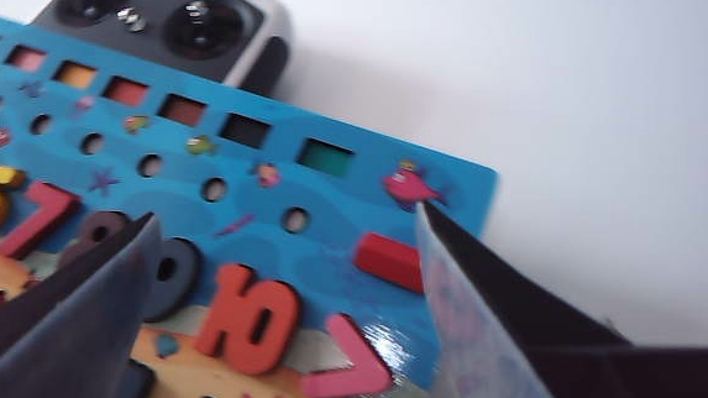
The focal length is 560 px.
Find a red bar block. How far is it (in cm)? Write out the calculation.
Pixel: (384, 257)
Endpoints: (385, 280), (400, 242)
Span in pixels = sqrt((400 - 385)^2 + (280 - 242)^2) = 41 px
Real span ≈ 1.6 cm
Distance = focal length * real span / span in pixels = 560 * 1.6 / 41 = 21.9 cm
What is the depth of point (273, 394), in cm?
21.7
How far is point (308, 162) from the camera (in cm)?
25.9
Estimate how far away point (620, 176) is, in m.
0.323
